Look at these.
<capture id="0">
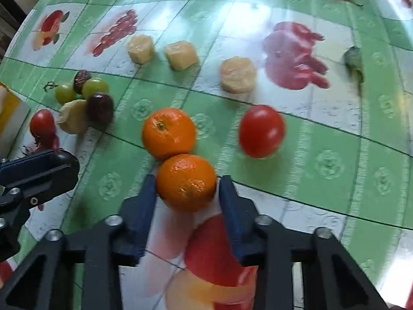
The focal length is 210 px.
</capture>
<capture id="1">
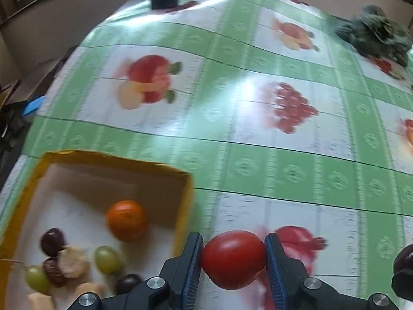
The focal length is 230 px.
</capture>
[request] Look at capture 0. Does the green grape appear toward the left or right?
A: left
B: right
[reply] A
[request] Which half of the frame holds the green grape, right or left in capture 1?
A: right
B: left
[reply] B
